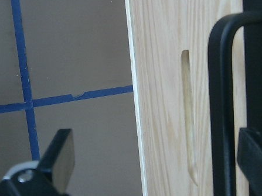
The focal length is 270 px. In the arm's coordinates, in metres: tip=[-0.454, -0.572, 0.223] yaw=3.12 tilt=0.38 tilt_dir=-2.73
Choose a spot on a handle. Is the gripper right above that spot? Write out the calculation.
Handle: pixel (223, 106)
Where the gripper would land: (91, 91)
Error right in the picture ≈ 0.026 m
Error up in the picture ≈ 0.021 m (measured in the arm's xy plane; from this camera angle, the point appears below the landing spot)
Picture right, in the arm's axes = (cos(yaw), sin(yaw)) = (cos(3.12), sin(3.12)) = (-1.000, 0.022)
Picture up, in the arm's axes = (-sin(yaw), cos(yaw)) = (-0.022, -1.000)
Move = error right × picture right + error up × picture up = 0.026 × (-1.000, 0.022) + 0.021 × (-0.022, -1.000) = (-0.026, -0.020) m
Goal = tip + move = (-0.454, -0.572) + (-0.026, -0.020) = (-0.480, -0.592) m
Distance to move = √((-0.026)² + (-0.020)²) = 0.033 m
Lined up (within 0.02 m)? 0.033 ≥ 0.02, so no
